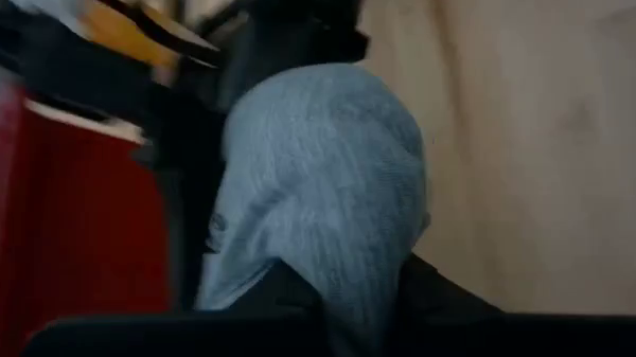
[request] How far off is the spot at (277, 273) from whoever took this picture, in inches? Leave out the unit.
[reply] 2.9
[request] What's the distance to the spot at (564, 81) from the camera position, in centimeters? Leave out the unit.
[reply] 27.3
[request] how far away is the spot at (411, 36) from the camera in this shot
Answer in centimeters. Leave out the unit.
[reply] 36.6
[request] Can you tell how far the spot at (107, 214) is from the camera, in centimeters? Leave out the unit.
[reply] 33.6
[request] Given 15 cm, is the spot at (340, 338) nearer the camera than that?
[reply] Yes
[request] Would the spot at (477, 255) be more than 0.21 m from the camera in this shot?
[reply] Yes
